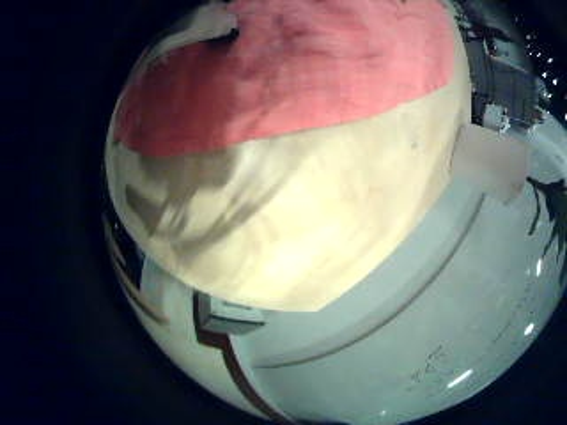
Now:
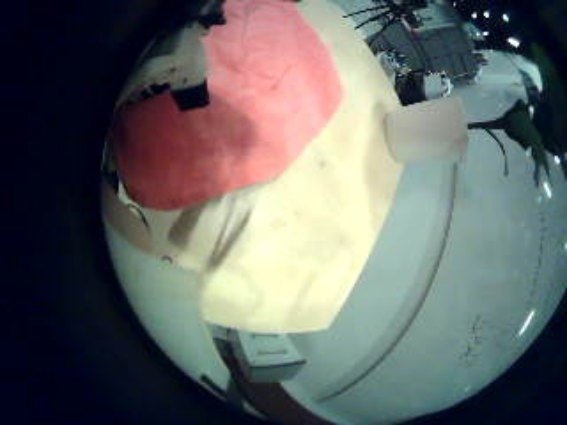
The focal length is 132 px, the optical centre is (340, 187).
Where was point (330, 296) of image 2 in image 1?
[339, 283]
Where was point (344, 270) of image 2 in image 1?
[365, 261]
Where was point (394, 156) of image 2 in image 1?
[451, 167]
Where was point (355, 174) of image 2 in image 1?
[424, 169]
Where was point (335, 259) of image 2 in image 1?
[367, 249]
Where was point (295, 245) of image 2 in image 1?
[346, 225]
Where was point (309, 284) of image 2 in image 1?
[332, 268]
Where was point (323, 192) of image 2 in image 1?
[398, 175]
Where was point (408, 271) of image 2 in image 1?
[398, 278]
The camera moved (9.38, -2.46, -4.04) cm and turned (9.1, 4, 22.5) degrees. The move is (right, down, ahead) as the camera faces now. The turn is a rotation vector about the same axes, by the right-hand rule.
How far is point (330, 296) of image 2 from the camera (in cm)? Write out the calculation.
In image 1: (339, 283)
Lens distortion: too large to triangulate
Depth ≈ 25.8 cm
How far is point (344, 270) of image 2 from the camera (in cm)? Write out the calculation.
In image 1: (365, 261)
Lens distortion: too large to triangulate
Depth ≈ 28.2 cm
